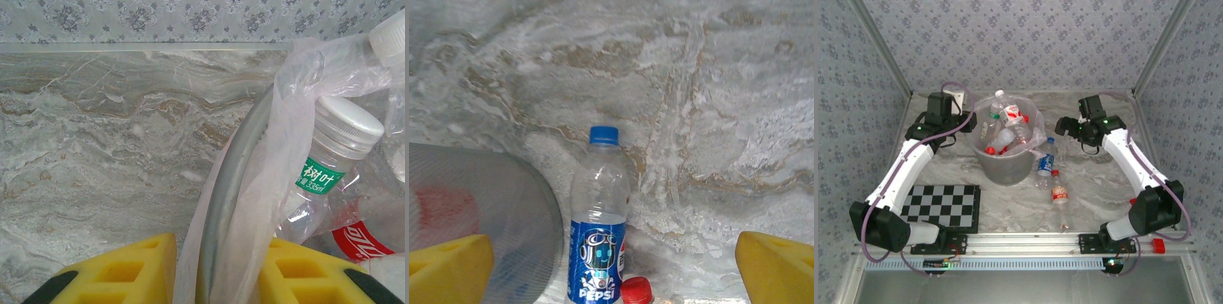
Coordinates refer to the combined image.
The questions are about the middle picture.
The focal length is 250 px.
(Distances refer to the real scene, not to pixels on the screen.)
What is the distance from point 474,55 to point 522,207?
259 mm

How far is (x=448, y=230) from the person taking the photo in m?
0.176

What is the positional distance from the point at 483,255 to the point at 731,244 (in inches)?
9.05

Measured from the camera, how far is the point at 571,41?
0.312 metres

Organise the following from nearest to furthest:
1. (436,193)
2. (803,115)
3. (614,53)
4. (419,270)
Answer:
1. (419,270)
2. (436,193)
3. (803,115)
4. (614,53)

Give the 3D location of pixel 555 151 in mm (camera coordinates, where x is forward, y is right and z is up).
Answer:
(315, -72, 2)

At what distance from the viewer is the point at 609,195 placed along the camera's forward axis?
0.792ft

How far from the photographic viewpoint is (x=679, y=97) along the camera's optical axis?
26.3cm

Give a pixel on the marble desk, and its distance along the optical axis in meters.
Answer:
[712, 114], 0.251 meters

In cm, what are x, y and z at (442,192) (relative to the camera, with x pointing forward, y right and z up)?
(18.3, -12.7, -3.0)

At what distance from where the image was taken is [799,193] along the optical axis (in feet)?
0.731

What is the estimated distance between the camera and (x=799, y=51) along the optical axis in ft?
0.742

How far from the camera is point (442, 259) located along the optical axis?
0.232 feet

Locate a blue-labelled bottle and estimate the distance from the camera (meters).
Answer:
(599, 228), 0.233 meters

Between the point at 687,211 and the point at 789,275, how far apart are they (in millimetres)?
193

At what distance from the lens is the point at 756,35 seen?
9.42 inches

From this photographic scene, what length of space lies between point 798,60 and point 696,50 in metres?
0.093

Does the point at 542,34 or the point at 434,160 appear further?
the point at 542,34

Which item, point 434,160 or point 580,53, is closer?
point 434,160
